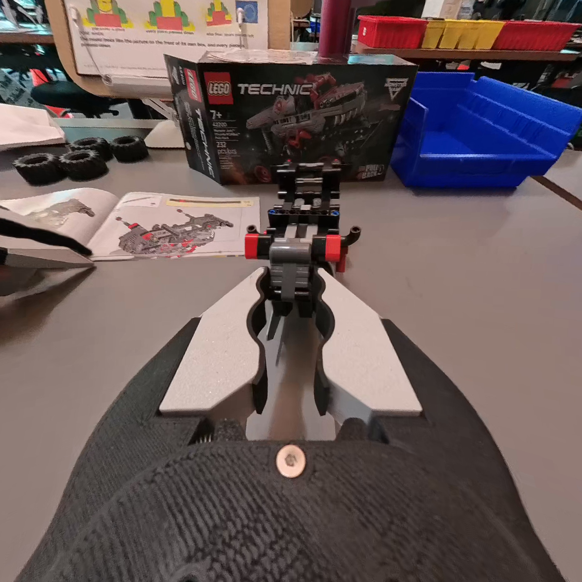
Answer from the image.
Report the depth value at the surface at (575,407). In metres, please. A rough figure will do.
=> 0.17
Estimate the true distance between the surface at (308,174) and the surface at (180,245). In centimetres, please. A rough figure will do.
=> 17
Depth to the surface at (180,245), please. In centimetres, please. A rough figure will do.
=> 28
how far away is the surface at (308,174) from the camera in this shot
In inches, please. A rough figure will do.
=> 8
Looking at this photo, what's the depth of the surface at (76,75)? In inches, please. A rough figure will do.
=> 15
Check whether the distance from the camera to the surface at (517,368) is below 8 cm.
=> No
